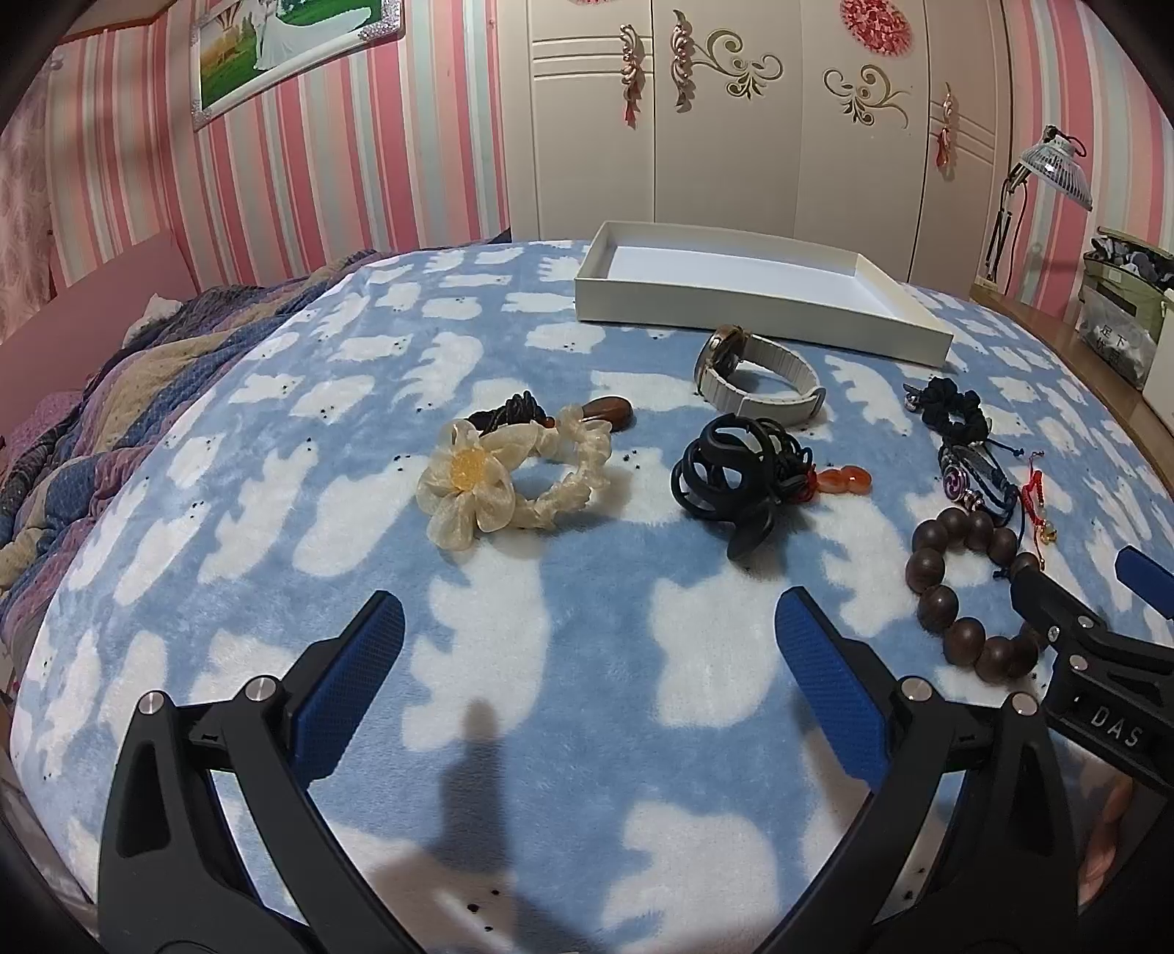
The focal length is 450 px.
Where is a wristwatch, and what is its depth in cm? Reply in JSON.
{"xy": [731, 346], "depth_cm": 25.6}
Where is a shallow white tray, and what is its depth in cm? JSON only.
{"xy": [670, 269], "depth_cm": 43.5}
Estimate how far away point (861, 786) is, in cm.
10.0
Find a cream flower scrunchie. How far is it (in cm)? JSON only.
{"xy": [467, 485], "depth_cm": 18.3}
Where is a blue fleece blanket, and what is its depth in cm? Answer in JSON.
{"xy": [588, 756], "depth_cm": 12.0}
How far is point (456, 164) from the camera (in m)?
1.461
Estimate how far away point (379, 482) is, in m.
0.212
